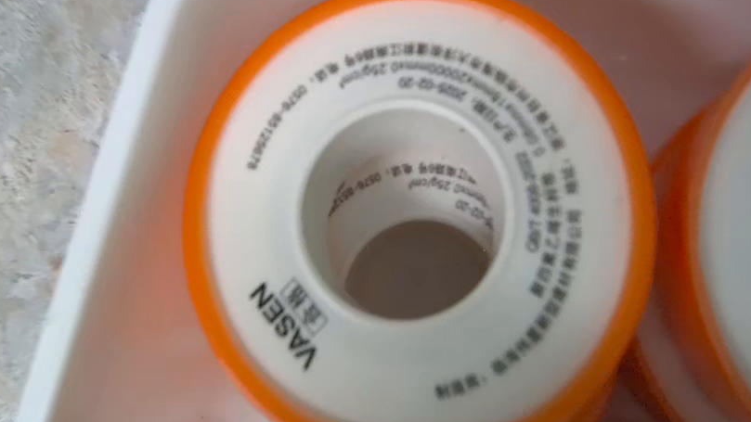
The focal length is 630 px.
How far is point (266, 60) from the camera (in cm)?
10.2
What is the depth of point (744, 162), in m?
0.086
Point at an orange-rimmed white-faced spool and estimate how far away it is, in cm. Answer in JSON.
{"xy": [330, 291], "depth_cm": 9.6}
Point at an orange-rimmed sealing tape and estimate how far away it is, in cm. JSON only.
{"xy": [678, 253], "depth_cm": 9.1}
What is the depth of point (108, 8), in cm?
17.3
